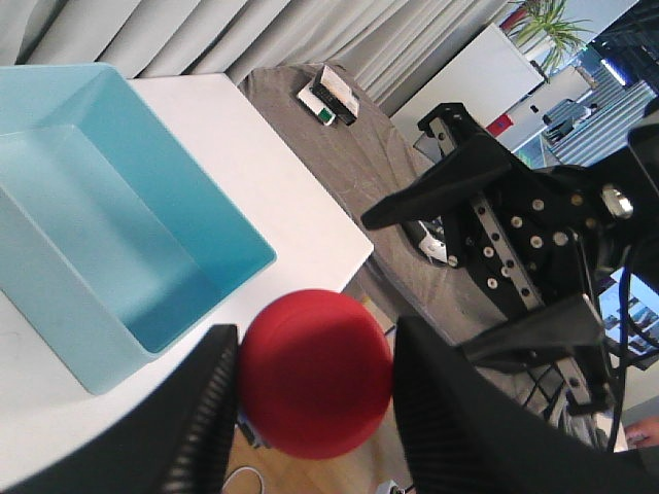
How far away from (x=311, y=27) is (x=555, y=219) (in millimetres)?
1075

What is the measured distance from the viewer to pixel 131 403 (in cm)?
49.1

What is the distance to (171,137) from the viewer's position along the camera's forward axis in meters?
0.62

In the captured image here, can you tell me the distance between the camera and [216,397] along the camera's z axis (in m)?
0.09

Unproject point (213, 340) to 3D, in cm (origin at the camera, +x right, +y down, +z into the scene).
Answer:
(-2.4, 2.4, 10.6)

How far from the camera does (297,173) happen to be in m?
1.02

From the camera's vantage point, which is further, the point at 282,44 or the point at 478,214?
the point at 282,44

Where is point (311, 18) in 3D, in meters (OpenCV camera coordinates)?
(-0.040, -0.454, 1.116)

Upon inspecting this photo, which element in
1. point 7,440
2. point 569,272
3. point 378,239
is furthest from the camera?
point 378,239

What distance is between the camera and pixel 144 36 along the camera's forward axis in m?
0.72

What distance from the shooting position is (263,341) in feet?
0.37

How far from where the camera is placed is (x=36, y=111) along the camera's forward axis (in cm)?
58.4

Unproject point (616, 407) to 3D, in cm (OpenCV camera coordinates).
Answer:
(13.0, 8.3, 23.1)

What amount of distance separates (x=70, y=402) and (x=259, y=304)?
291mm

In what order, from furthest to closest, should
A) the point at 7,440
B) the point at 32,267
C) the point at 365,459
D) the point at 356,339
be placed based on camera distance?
the point at 365,459 → the point at 32,267 → the point at 7,440 → the point at 356,339

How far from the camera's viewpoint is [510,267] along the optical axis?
0.25 m

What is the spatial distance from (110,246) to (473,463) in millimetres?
575

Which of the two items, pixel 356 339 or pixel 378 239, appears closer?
pixel 356 339

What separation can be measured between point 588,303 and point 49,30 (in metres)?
0.65

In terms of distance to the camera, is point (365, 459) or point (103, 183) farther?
point (365, 459)

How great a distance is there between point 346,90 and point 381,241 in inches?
19.97

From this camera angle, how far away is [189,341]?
58.5 cm

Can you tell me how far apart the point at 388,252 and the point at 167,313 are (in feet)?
1.96
